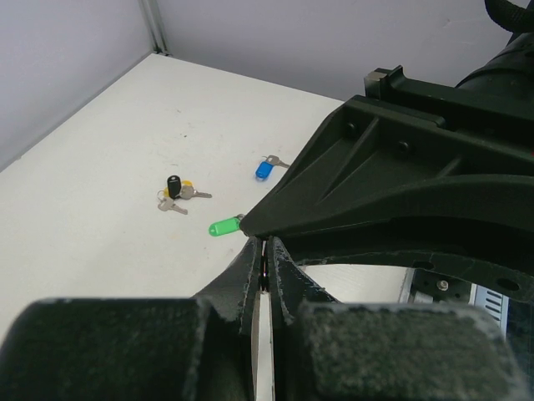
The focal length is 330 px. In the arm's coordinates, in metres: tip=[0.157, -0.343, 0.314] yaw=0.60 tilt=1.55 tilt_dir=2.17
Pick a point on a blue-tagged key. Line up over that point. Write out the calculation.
Blue-tagged key: at (265, 166)
Where the gripper would land: (274, 376)
Gap right in the picture ≈ -0.015 m
Gap up in the picture ≈ 0.323 m
Picture right, in the arm's axes = (cos(yaw), sin(yaw)) = (cos(0.60), sin(0.60)) = (0.825, 0.565)
Picture up, in the arm's axes = (-sin(yaw), cos(yaw)) = (-0.565, 0.825)
Move = gap right × picture right + gap up × picture up = -0.015 × (0.825, 0.565) + 0.323 × (-0.565, 0.825) = (-0.195, 0.258) m
Target = tip + move = (0.157, -0.343) + (-0.195, 0.258) = (-0.038, -0.085) m
Distance to move = √((-0.195)² + 0.258²) = 0.323 m
Lined up before moving (within 0.02 m)? 0.323 ≥ 0.02, so no
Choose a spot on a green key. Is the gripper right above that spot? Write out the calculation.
Green key: at (227, 225)
Where the gripper would land: (274, 376)
Gap right in the picture ≈ -0.072 m
Gap up in the picture ≈ 0.206 m
Picture right, in the arm's axes = (cos(yaw), sin(yaw)) = (cos(0.60), sin(0.60)) = (0.825, 0.565)
Picture up, in the arm's axes = (-sin(yaw), cos(yaw)) = (-0.565, 0.825)
Move = gap right × picture right + gap up × picture up = -0.072 × (0.825, 0.565) + 0.206 × (-0.565, 0.825) = (-0.176, 0.129) m
Target = tip + move = (0.157, -0.343) + (-0.176, 0.129) = (-0.019, -0.214) m
Distance to move = √((-0.176)² + 0.129²) = 0.218 m
Lined up (within 0.02 m)? 0.218 ≥ 0.02, so no
